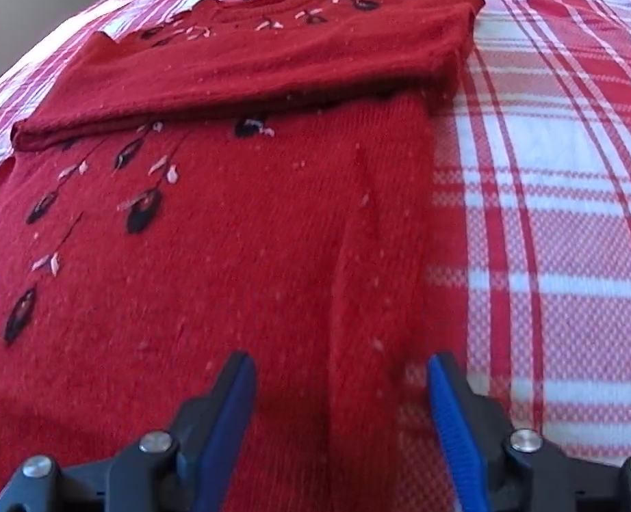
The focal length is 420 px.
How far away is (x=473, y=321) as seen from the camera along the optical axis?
0.127 m

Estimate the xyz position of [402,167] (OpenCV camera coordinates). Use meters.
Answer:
(0.036, -0.037, 0.168)

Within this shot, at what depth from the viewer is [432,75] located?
0.612 feet

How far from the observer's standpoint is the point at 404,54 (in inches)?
7.91

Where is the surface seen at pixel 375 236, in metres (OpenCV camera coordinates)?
(0.021, -0.007, 0.148)

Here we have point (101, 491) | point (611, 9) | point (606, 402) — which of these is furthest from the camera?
point (611, 9)

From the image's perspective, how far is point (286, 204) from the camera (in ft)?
0.575

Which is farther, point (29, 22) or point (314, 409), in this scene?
point (29, 22)

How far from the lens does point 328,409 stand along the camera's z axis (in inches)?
4.40

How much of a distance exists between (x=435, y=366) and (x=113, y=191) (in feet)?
0.651

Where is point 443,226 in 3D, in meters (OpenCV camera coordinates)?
(0.048, -0.011, 0.151)

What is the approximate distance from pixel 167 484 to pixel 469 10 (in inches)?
10.55

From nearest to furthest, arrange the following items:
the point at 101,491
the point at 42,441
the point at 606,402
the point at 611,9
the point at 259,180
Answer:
the point at 101,491 < the point at 606,402 < the point at 42,441 < the point at 259,180 < the point at 611,9

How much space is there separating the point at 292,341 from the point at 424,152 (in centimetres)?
9.8

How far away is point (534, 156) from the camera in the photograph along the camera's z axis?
163 mm

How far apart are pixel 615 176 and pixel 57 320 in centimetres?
26.1

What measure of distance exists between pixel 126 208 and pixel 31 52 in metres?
0.723

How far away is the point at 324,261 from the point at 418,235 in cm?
3.5

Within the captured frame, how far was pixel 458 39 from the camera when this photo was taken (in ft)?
0.618

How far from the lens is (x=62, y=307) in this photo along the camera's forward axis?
0.173 metres

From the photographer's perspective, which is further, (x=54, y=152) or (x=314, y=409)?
(x=54, y=152)

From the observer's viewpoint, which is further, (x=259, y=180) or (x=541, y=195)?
(x=259, y=180)

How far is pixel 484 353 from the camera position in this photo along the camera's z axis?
0.120 m
